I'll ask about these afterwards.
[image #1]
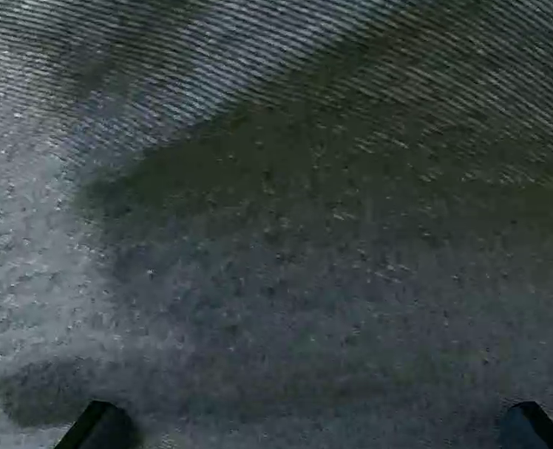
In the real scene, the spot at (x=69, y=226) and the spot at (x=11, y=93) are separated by thirty-two millimetres, point to point.
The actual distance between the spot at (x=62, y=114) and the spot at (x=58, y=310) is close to forty-one millimetres.
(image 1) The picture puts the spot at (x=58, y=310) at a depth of eighty-eight millimetres.
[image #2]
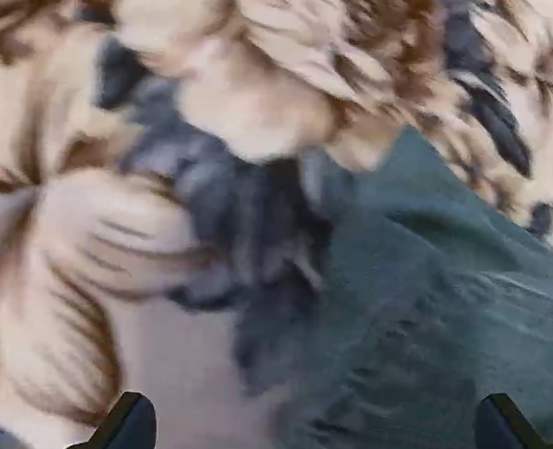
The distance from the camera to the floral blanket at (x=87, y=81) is one hundred eighty-one millimetres.
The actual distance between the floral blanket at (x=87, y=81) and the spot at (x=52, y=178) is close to forty-seven millimetres.
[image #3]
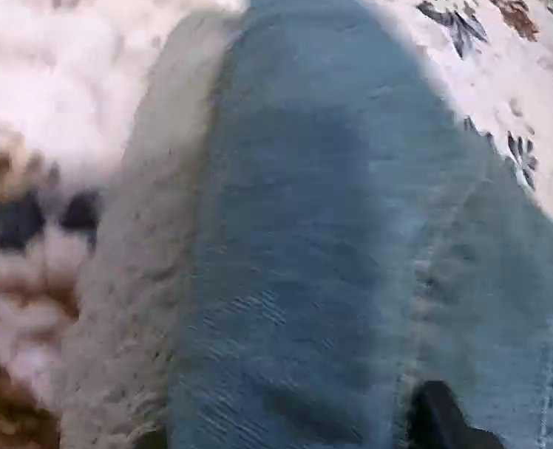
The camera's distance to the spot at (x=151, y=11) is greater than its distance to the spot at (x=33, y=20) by thirty-five millimetres.
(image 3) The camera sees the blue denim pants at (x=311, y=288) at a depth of one hundred millimetres.
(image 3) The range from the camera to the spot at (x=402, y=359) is ninety-seven millimetres.
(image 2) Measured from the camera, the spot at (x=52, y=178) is one hundred sixty-seven millimetres away.
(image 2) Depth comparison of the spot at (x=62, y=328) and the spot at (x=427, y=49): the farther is the spot at (x=427, y=49).
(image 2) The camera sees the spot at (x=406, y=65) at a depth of two hundred twenty-four millimetres.
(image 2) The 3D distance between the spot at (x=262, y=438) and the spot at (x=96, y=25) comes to one hundred ninety-seven millimetres.
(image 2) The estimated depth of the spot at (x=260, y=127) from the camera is one hundred ninety-four millimetres.
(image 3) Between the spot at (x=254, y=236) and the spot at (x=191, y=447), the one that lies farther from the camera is the spot at (x=254, y=236).
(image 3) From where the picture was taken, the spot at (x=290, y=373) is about ninety-one millimetres away.
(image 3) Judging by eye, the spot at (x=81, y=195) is one hundred seventy millimetres from the camera.
